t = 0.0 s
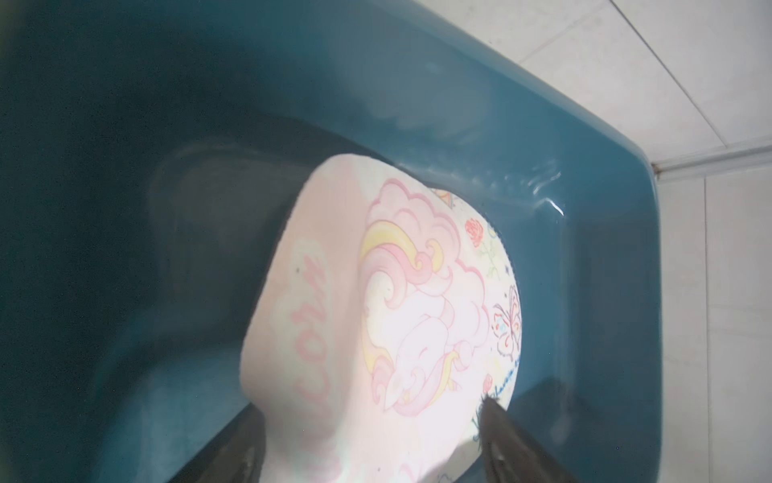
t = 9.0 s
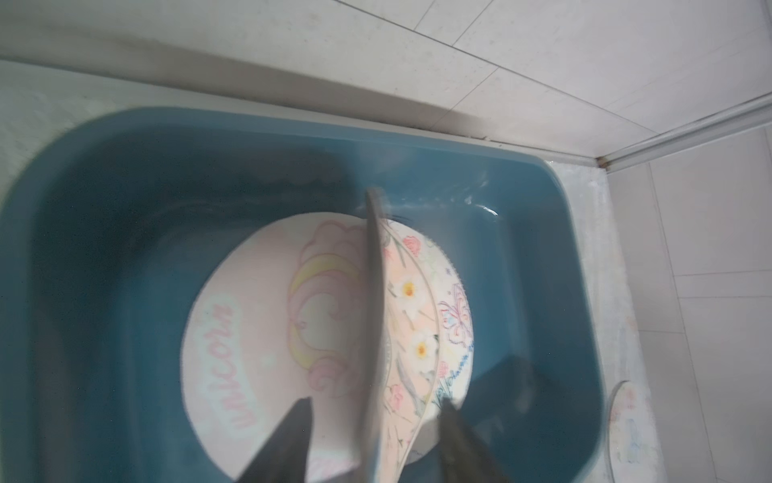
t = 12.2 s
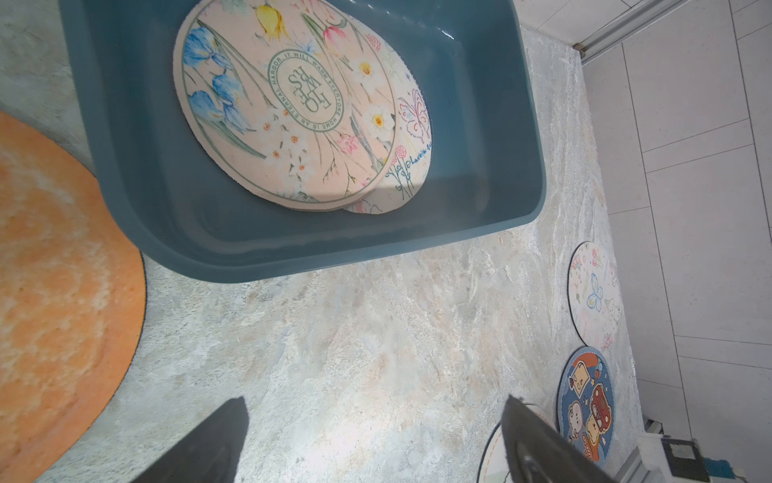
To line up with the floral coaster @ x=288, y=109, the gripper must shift left.
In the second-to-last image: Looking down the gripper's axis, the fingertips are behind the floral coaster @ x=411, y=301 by 11 centimetres.
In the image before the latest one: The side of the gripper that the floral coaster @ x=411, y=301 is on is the right.
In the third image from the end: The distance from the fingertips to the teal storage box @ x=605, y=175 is 23 centimetres.
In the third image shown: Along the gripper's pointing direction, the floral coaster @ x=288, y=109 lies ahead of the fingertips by 17 centimetres.
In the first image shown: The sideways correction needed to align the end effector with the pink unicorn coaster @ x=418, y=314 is 2 centimetres to the right.
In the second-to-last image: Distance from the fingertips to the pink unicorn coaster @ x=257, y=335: 9 centimetres.
